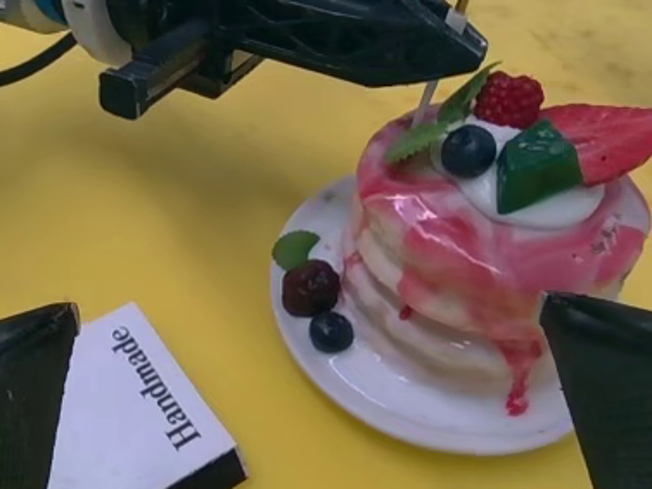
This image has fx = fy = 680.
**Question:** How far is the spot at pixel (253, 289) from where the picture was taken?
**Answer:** 23.9 centimetres

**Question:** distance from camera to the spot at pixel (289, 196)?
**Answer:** 26.9 centimetres

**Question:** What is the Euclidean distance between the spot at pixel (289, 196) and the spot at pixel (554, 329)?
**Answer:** 17.6 centimetres

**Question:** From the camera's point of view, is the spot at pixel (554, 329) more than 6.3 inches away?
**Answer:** no

